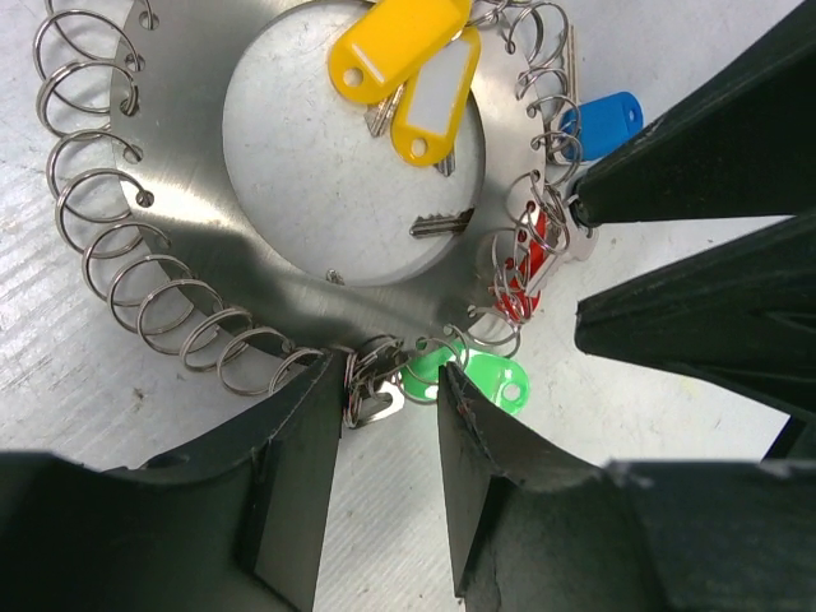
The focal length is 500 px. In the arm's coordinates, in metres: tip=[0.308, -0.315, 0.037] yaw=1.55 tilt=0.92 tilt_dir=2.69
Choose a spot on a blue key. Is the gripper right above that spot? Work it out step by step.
Blue key: pixel (613, 117)
Where the gripper would land: (365, 360)
Gap right in the image: about 0.105 m
Gap up in the image: about 0.091 m
Image right, in the arm's axes = (cos(yaw), sin(yaw)) = (cos(1.55), sin(1.55)) = (0.021, 1.000)
Image up, in the arm's axes = (-sin(yaw), cos(yaw)) = (-1.000, 0.021)
Move = gap right * image right + gap up * image up = 0.105 * (0.021, 1.000) + 0.091 * (-1.000, 0.021) = (-0.089, 0.107) m
Goal = tip + move = (0.308, -0.315) + (-0.089, 0.107) = (0.219, -0.208) m
Distance to move = sqrt((-0.089)^2 + 0.107^2) = 0.139 m
Lined up (within 0.02 m)? 0.139 >= 0.02, so no
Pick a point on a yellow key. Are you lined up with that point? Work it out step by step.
Yellow key: pixel (435, 98)
Where the gripper would land: (365, 360)
Gap right in the image: about 0.023 m
Gap up in the image: about 0.087 m
Image right, in the arm's axes = (cos(yaw), sin(yaw)) = (cos(1.55), sin(1.55)) = (0.021, 1.000)
Image up, in the arm's axes = (-sin(yaw), cos(yaw)) = (-1.000, 0.021)
Move = gap right * image right + gap up * image up = 0.023 * (0.021, 1.000) + 0.087 * (-1.000, 0.021) = (-0.087, 0.025) m
Goal = tip + move = (0.308, -0.315) + (-0.087, 0.025) = (0.221, -0.290) m
Distance to move = sqrt((-0.087)^2 + 0.025^2) = 0.091 m
Lined up (within 0.02 m)? 0.091 >= 0.02, so no
